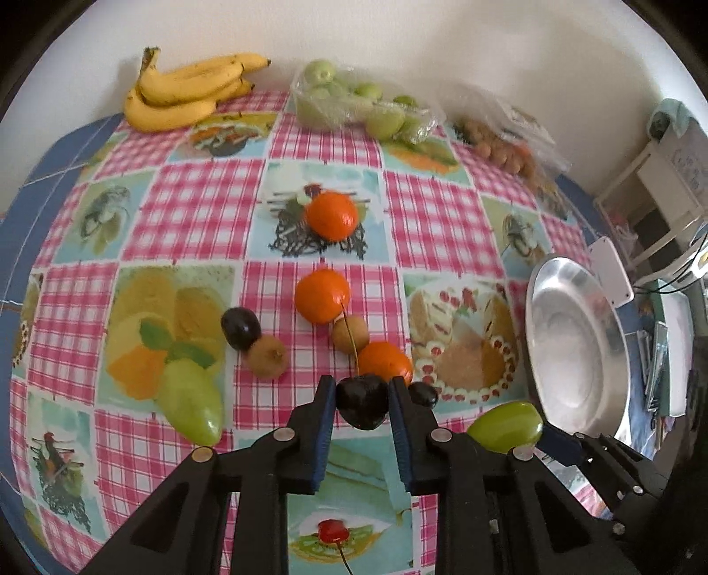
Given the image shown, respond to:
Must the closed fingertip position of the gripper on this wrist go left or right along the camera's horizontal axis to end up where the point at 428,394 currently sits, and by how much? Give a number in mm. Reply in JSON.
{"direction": "right", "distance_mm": 44}

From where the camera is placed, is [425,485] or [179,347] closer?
[425,485]

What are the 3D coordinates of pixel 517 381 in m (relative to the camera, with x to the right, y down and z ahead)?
(0.143, 0.064, 0.209)

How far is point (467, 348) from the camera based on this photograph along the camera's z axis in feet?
0.685

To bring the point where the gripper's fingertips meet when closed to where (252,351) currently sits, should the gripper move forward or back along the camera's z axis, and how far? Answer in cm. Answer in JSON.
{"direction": "forward", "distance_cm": 2.2}

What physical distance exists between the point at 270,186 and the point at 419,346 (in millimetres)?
193

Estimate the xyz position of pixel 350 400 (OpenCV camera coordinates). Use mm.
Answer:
(-4, 39, 114)

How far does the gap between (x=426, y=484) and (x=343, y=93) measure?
16.08 inches

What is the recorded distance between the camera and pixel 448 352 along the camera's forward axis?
204 millimetres

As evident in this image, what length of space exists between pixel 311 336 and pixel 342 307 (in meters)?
0.032

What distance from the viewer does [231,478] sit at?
6.1 centimetres

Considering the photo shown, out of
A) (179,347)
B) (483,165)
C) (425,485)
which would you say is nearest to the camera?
(425,485)

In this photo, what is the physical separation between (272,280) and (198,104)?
279 millimetres

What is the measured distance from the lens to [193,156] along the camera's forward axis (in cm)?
21.9

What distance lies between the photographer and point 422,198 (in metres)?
0.260

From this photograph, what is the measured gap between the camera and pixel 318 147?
0.838 feet

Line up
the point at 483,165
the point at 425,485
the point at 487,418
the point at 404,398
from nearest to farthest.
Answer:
the point at 425,485
the point at 404,398
the point at 487,418
the point at 483,165

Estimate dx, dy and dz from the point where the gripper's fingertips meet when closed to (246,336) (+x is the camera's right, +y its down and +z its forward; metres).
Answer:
(-0.068, -0.019, 0.025)

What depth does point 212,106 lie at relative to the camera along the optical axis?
9.25 inches

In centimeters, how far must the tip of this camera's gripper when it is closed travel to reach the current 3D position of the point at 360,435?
6.0

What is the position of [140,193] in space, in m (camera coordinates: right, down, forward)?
(-0.223, -0.121, 0.191)

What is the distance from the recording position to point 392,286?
0.213 metres

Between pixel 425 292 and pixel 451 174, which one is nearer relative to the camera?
pixel 425 292

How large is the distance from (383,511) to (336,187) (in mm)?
273

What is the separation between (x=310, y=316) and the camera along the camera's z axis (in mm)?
169

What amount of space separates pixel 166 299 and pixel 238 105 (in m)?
0.305
